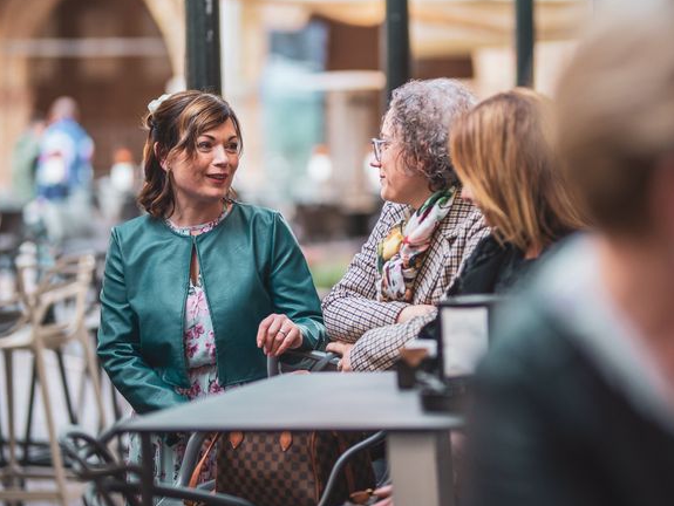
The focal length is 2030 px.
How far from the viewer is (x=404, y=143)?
4.95 meters

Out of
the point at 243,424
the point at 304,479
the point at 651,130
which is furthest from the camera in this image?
the point at 304,479

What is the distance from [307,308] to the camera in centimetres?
516

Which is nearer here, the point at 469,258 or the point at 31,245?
the point at 469,258

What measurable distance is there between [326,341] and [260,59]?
25532 mm

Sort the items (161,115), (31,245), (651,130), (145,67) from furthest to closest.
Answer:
(145,67) → (31,245) → (161,115) → (651,130)

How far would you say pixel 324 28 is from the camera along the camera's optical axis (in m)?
36.2

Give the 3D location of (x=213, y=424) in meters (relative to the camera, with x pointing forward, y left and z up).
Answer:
(3.10, 0.19, -0.26)

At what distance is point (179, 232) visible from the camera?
202 inches

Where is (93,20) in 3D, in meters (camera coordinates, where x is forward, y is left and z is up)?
(41.37, 4.98, 4.75)

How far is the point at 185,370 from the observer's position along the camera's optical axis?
4964 millimetres

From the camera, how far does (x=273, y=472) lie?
4.35m

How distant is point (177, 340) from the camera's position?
4.94m

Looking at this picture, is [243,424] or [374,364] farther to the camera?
[374,364]

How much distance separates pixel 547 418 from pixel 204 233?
3.27 m

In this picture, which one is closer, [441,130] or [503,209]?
[503,209]

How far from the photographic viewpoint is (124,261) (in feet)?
16.7

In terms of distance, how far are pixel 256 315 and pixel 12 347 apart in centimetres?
255

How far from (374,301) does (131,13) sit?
3622cm

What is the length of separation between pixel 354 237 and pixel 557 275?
1050 inches

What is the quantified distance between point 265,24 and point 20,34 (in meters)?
7.21

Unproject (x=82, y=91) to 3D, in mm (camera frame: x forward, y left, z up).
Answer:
(40902, 5132, 3252)

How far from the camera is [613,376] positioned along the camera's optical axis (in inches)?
74.3
